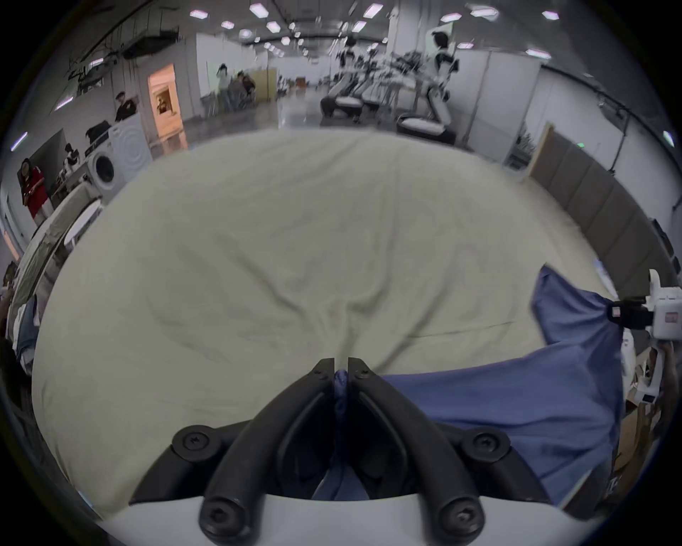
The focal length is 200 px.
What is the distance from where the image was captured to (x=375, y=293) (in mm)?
210

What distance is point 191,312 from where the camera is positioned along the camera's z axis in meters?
0.18

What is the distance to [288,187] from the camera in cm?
33.1

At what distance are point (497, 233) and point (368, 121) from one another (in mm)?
3625

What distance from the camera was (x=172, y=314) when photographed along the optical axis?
174 millimetres

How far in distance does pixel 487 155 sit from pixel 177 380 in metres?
3.45

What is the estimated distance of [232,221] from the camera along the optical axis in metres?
0.27

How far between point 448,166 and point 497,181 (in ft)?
0.71

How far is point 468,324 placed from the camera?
0.630ft

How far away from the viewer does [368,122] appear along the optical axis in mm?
2764

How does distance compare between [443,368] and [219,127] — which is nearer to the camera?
[443,368]

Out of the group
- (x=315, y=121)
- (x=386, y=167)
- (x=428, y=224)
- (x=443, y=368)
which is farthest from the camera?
(x=315, y=121)

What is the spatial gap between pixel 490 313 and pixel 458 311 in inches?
2.04

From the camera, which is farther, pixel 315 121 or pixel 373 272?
pixel 315 121

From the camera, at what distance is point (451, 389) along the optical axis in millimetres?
123

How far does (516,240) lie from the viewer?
0.989ft

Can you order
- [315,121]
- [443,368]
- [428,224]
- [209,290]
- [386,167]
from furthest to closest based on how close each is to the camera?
[315,121] > [386,167] > [428,224] > [209,290] > [443,368]

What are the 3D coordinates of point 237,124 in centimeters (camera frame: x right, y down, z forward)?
(-215.2, -311.1, 307.2)

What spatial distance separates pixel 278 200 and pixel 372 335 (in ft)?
0.83

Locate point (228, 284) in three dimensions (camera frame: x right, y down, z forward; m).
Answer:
(-0.126, 0.011, 0.204)

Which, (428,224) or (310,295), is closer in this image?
(310,295)

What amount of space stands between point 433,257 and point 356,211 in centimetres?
13.2

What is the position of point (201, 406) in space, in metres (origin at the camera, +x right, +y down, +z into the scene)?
(-0.124, 0.118, 0.126)
